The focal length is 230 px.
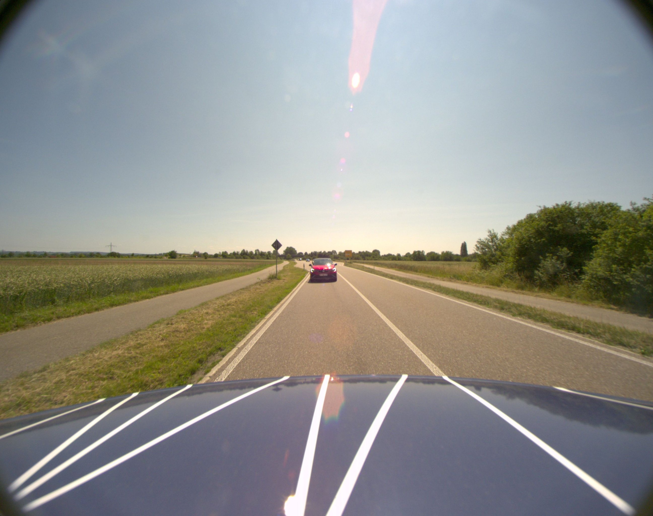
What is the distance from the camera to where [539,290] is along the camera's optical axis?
1280cm

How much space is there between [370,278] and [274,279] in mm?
7152

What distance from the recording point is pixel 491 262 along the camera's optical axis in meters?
22.5

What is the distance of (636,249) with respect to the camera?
314 inches

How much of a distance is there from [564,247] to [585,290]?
15.7 feet

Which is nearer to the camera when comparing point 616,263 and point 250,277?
point 616,263

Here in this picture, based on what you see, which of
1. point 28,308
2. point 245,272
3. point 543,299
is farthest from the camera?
point 245,272

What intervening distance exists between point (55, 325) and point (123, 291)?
441 cm

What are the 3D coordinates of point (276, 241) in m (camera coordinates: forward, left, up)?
(16.48, 3.71, 1.36)

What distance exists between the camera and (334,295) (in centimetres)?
1020

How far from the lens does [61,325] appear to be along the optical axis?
6.40 metres

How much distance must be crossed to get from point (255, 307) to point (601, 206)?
1881 centimetres

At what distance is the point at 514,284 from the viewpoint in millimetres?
14551

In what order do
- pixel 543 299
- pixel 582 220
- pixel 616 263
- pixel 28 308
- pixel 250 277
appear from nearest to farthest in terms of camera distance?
pixel 28 308, pixel 616 263, pixel 543 299, pixel 582 220, pixel 250 277

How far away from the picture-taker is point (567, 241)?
13587mm

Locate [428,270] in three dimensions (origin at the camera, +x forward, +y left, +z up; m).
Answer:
(27.85, -12.22, -1.26)

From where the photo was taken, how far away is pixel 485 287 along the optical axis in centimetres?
1601

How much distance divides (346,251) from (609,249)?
69.7 m

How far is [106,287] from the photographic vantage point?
9583 mm

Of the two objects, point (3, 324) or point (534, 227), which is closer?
point (3, 324)

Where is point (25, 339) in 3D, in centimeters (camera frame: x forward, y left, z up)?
(535, 705, -183)

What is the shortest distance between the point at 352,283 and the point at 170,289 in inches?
404
